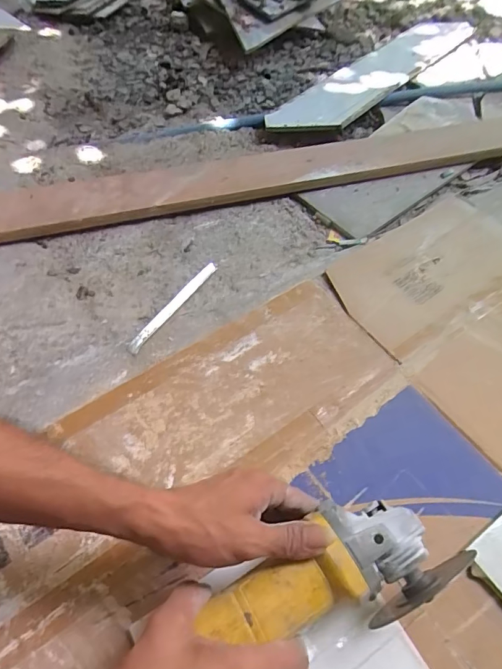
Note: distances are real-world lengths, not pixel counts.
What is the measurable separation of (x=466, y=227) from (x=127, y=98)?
71.6 cm

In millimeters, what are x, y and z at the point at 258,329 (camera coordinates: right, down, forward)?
(10, -7, 553)

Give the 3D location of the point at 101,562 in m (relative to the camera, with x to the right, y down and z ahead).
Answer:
(-0.138, 0.210, 0.401)

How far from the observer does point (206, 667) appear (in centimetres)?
27.6

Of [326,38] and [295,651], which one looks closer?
[295,651]

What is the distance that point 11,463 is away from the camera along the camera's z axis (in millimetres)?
274

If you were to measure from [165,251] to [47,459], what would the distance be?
41.0cm

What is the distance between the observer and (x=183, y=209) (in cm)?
68.6

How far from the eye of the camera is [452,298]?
59.2 centimetres

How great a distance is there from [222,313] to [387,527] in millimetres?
333

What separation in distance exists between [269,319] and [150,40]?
34.47 inches

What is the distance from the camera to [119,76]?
3.089 feet

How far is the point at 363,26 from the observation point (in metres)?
1.176

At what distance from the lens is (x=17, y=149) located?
759 mm

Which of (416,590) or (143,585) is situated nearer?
(416,590)

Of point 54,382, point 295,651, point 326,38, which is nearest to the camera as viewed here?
point 295,651

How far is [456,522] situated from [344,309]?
275 millimetres

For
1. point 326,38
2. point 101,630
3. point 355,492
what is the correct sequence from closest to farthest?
point 101,630 < point 355,492 < point 326,38

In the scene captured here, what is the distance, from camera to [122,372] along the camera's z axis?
0.529 m

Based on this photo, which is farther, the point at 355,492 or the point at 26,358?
the point at 26,358

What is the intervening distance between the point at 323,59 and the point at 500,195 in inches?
22.82

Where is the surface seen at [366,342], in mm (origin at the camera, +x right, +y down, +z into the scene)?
(146, 11, 550)

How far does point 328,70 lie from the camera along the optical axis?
102.9 cm
